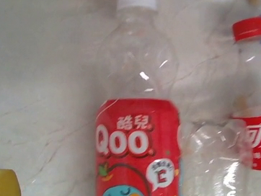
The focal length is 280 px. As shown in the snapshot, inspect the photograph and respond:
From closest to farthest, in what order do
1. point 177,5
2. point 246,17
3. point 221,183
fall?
point 221,183 < point 177,5 < point 246,17

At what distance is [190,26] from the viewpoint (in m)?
0.262

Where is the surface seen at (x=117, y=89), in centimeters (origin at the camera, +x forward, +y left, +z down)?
(22.3, 1.0, -0.7)

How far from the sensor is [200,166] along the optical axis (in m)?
0.220

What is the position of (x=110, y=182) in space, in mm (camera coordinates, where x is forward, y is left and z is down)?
(180, 12, 52)

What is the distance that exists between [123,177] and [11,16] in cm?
14.1

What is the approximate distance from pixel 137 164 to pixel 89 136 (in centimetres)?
6.3

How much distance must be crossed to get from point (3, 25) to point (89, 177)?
0.129 metres

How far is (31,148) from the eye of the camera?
0.213 meters

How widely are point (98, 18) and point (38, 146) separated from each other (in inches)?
4.31

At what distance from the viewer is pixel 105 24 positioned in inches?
9.24

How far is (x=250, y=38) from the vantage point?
9.59 inches

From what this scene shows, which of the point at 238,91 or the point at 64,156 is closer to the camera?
the point at 64,156

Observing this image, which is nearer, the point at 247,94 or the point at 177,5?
the point at 247,94

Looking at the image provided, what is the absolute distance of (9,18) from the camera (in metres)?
0.212

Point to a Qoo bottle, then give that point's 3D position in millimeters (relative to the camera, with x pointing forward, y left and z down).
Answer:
(139, 171), at (175, -6, 44)

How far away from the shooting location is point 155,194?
0.176 metres

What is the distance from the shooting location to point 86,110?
0.744ft
